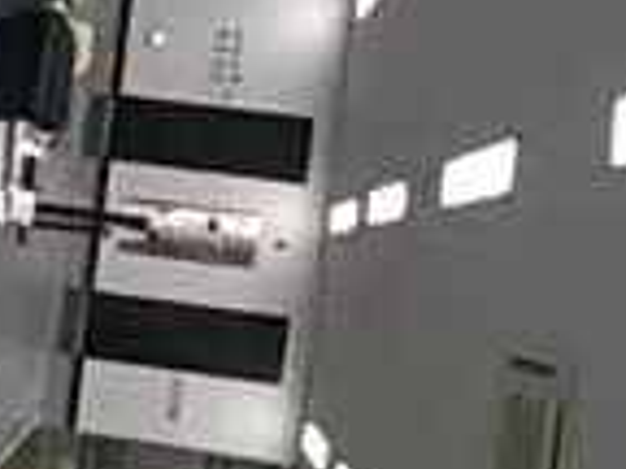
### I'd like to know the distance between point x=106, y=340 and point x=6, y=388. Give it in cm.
roughly 338.0 cm

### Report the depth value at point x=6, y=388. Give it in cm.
roughly 636.4 cm

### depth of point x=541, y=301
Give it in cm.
roughly 461.5 cm

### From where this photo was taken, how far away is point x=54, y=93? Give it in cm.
roughly 155.2 cm

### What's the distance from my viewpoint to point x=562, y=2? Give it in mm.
roughly 4815 mm

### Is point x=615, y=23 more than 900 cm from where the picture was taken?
no

